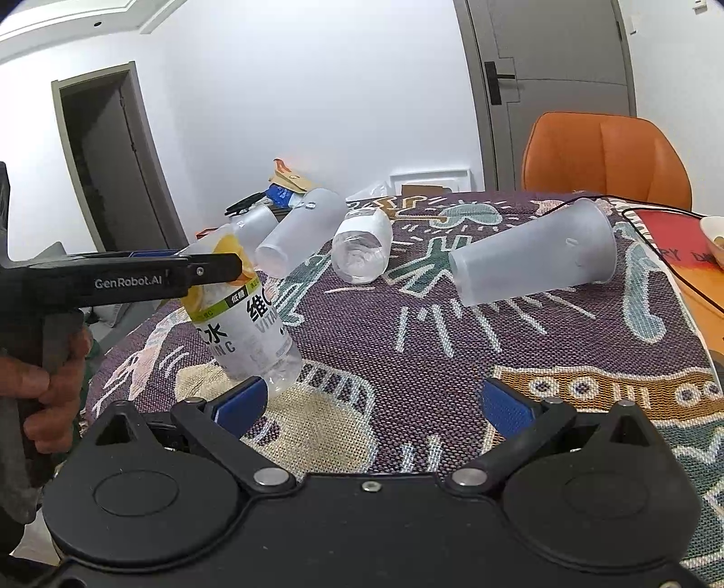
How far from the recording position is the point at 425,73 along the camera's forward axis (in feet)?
4.874

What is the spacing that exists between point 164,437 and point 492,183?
6.174 feet

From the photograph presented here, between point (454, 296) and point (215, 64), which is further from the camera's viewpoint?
point (215, 64)

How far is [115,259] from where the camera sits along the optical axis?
11.4 centimetres

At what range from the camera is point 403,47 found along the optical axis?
1437 mm

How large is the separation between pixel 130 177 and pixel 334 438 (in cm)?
311.1

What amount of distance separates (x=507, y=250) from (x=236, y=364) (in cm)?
23.8

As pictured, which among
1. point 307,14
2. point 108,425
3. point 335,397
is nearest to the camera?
point 108,425

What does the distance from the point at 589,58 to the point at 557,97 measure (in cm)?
31.3

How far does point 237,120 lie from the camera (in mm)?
1985

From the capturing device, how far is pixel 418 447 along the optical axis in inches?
7.70

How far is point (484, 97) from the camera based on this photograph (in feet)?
4.723

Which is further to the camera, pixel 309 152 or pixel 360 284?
pixel 309 152

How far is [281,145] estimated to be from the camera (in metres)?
2.011

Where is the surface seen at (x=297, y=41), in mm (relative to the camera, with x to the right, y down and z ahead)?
(-452, -1551, 1568)

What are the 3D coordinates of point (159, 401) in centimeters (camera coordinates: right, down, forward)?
(-21.3, 10.4, 27.9)

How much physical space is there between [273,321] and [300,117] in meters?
2.031

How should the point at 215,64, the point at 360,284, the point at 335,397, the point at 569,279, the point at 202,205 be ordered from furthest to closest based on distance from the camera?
the point at 202,205, the point at 215,64, the point at 360,284, the point at 569,279, the point at 335,397

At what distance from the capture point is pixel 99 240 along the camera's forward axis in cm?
187.2

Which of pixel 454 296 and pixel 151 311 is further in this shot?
pixel 151 311

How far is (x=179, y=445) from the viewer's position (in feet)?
0.250

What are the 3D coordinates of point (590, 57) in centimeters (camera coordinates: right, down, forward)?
(108.9, -119.9, 107.9)

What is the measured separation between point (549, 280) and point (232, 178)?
2.501m
